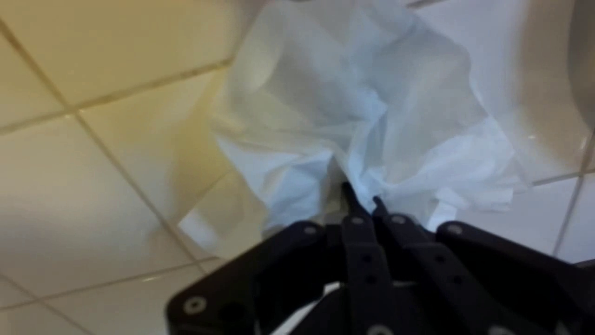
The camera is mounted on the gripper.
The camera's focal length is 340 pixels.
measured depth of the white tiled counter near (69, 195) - 17 cm
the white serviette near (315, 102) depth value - 14 cm
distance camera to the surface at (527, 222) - 21 cm
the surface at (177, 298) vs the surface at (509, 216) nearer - The surface at (177, 298)
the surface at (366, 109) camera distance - 14 cm
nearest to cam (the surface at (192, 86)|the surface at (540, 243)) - The surface at (192, 86)
